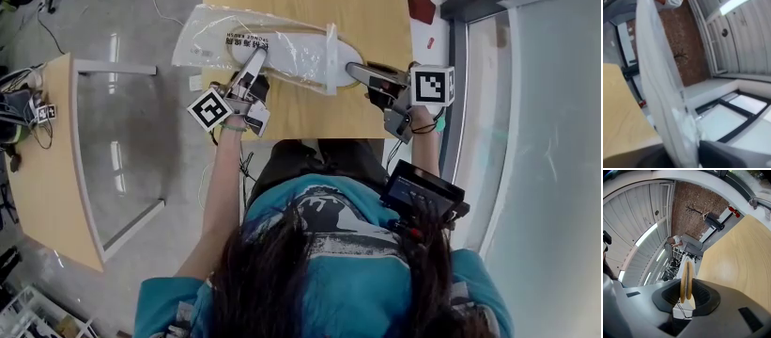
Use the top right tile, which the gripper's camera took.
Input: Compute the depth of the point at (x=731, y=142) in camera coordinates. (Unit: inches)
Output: That's 27.6 inches.
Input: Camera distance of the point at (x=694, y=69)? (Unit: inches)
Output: Depth: 109.7 inches.
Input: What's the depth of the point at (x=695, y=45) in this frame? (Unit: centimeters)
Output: Maybe 273.4 centimeters.
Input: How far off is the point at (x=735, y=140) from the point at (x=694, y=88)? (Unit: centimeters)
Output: 167.6 centimeters
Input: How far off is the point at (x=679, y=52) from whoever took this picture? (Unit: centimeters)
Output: Looks like 258.3 centimeters.
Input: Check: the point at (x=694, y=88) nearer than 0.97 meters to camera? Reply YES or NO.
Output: NO
